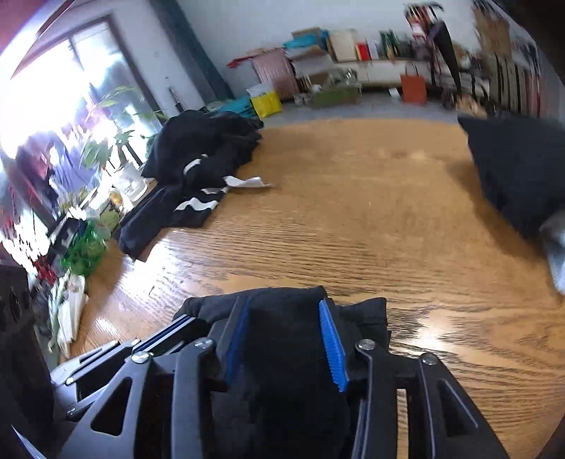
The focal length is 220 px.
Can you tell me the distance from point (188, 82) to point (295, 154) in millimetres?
2690

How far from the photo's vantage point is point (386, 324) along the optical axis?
0.387ft

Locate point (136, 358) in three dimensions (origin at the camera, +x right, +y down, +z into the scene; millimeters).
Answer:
(-58, 44, 63)

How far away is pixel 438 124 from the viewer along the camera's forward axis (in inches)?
11.27

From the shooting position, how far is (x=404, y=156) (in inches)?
9.89

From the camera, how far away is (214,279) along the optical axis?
219 mm

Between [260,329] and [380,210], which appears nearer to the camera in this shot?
[260,329]

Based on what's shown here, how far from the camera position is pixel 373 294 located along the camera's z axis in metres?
0.155

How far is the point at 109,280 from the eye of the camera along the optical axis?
30.6 centimetres

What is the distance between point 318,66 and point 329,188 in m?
1.954

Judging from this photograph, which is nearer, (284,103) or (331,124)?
(331,124)

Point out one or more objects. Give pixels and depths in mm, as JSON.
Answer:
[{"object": "thick folded garment", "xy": [367, 314], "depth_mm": 124}]

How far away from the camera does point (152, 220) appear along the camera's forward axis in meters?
0.320

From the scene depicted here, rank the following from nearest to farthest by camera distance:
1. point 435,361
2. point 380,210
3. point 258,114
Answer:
point 435,361 < point 380,210 < point 258,114

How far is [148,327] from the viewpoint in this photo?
0.685ft

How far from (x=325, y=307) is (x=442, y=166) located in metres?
0.256

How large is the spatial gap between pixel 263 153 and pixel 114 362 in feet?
1.264

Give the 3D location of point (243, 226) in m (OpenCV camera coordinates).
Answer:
(-0.048, -0.024, 0.256)
